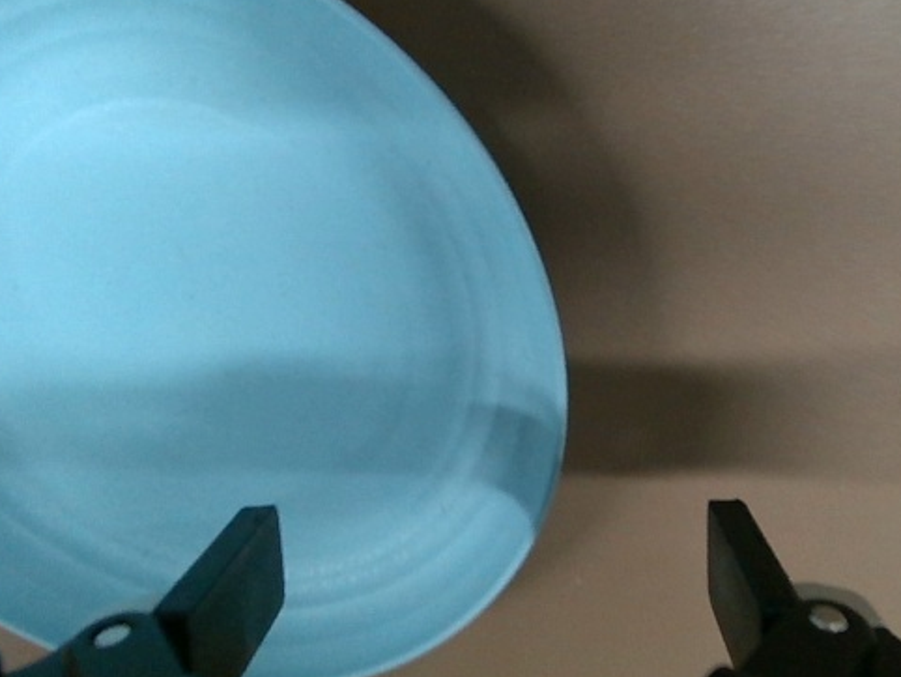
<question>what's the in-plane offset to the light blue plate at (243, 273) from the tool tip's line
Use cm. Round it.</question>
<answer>left: 6 cm / up: 5 cm</answer>
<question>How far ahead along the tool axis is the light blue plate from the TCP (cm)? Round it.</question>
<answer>about 2 cm</answer>
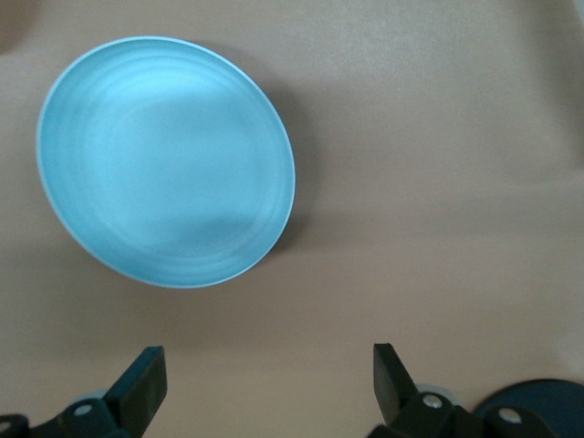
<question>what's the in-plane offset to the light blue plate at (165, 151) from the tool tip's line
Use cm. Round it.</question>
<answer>left: 9 cm / up: 10 cm</answer>
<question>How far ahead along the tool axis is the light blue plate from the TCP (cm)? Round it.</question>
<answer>about 14 cm</answer>
